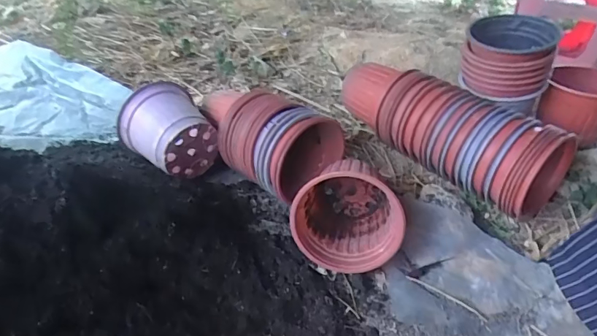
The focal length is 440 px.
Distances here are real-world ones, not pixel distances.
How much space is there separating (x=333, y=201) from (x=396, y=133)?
21.5 cm

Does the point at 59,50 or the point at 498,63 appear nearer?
the point at 498,63

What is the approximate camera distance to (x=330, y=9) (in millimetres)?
1783

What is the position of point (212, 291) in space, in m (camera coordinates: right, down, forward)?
(-0.127, 0.180, 0.647)

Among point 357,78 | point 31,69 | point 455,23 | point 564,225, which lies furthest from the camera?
point 455,23

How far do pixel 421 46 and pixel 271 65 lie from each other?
0.498 m

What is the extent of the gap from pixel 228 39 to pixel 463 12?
0.979 meters

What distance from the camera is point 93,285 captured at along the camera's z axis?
53.0cm

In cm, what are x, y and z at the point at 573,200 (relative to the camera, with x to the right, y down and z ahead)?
(53.5, 6.3, 86.0)

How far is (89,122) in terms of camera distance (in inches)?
42.63

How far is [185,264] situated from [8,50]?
3.542 feet

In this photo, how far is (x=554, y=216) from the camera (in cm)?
84.2

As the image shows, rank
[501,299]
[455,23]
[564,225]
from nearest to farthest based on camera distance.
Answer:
1. [501,299]
2. [564,225]
3. [455,23]

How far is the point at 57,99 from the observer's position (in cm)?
114.4

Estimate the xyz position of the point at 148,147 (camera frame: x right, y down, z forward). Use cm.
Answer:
(-29.6, -4.0, 87.2)

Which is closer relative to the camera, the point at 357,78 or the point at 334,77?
the point at 357,78

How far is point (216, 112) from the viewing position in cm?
93.5

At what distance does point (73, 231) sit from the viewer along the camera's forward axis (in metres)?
0.545

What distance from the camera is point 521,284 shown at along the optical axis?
28.27 inches

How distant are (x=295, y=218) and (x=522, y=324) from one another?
38.6cm

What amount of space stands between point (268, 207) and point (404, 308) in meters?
0.305

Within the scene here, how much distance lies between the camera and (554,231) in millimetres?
815

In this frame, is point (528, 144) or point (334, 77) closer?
point (528, 144)
